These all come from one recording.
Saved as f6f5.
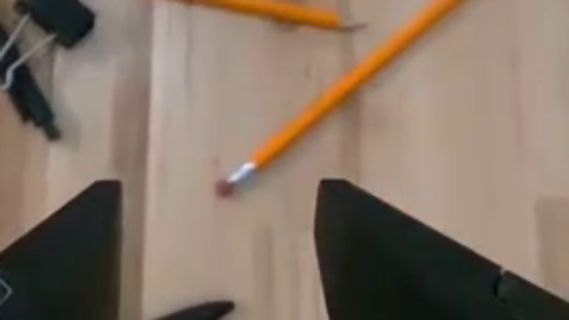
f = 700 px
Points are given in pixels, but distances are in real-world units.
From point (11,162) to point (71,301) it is 25.2 centimetres.
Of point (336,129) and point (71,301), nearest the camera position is point (71,301).
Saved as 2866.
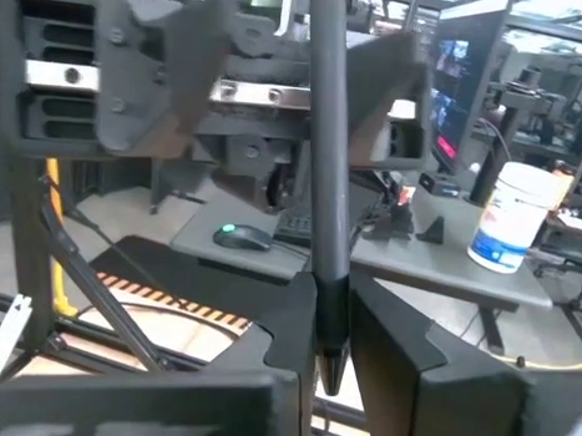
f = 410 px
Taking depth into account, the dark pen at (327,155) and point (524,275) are 92.1 centimetres apart.
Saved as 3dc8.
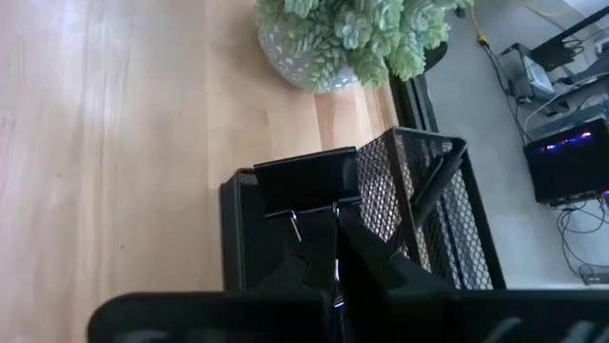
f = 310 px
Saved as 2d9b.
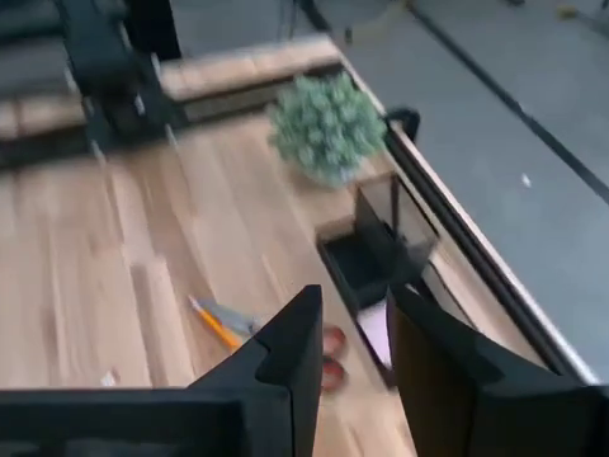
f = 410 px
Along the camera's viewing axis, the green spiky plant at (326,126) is 49.4 centimetres out.
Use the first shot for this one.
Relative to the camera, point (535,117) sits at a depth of 36.7 centimetres.
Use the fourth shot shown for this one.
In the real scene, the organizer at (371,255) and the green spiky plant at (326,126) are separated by 16.7 centimetres, point to point.
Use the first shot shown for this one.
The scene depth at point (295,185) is 33.1 centimetres.
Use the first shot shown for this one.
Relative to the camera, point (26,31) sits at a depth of 30.6 centimetres.
